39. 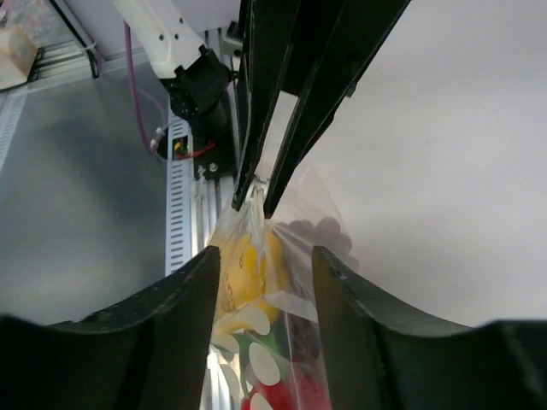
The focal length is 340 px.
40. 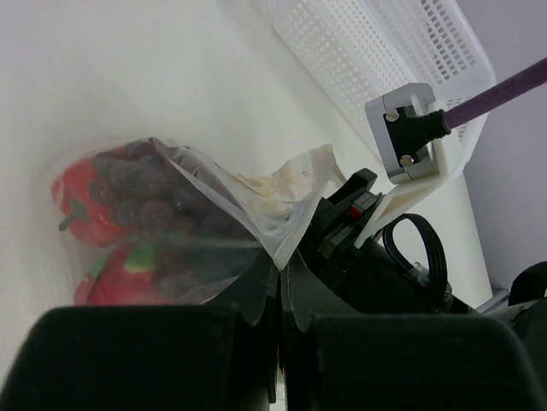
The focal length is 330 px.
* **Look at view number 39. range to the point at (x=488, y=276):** 0.389 m.
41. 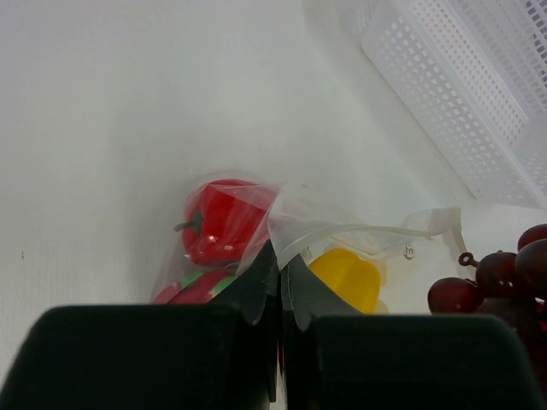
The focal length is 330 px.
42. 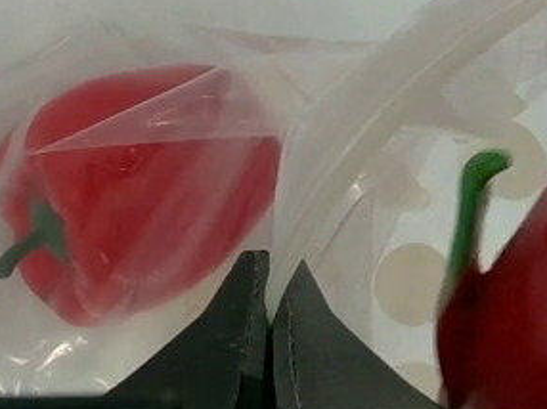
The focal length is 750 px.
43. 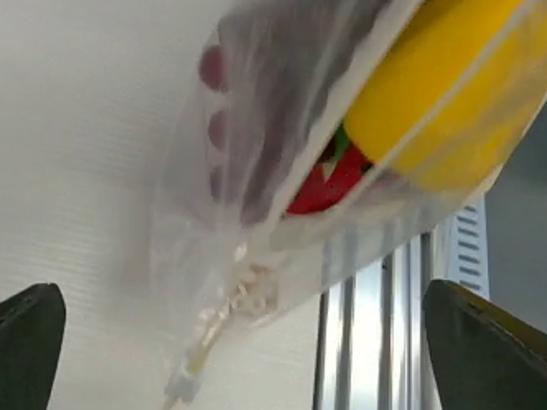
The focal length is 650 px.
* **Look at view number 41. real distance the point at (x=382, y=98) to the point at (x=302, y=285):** 0.393 m.
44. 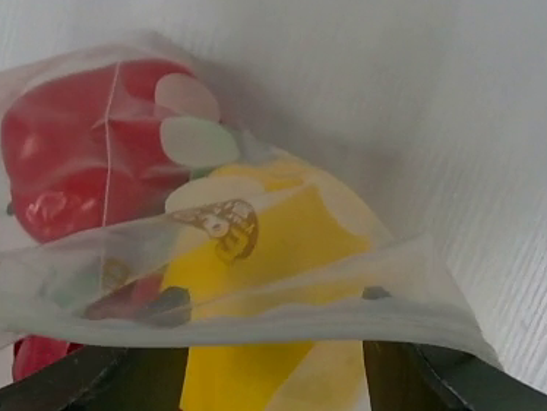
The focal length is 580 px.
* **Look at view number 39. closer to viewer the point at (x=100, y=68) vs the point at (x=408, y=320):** The point at (x=408, y=320).
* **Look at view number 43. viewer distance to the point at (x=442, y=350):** 0.138 m.
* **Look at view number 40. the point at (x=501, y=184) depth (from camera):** 0.625 m.
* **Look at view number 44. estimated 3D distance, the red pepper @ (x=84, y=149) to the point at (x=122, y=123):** 0.019 m.
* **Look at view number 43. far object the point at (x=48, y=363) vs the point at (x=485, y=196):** The point at (x=485, y=196).
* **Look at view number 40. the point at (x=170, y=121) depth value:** 0.358 m.
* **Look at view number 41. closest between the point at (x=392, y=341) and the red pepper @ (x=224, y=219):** The point at (x=392, y=341).
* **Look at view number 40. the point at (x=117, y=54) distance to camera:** 0.339 m.
